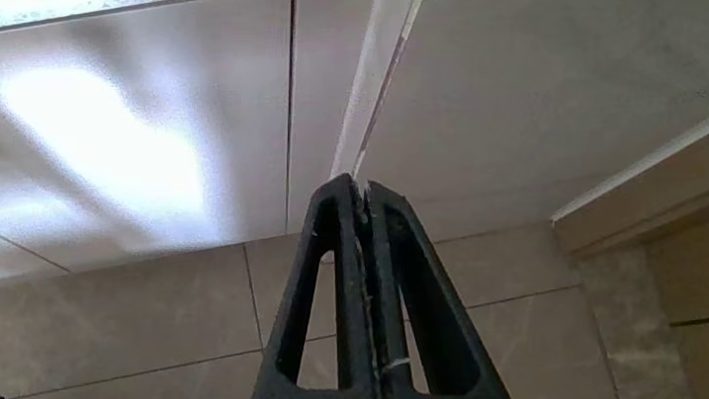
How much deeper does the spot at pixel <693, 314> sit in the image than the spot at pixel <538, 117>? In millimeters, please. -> 615
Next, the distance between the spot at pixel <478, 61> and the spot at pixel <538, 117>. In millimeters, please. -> 203
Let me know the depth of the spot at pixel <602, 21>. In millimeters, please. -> 476
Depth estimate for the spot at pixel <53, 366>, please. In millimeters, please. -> 1208
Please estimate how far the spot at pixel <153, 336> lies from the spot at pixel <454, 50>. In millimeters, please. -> 1001
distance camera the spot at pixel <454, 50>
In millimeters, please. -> 463
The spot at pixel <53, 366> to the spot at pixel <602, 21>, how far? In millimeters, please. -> 1166
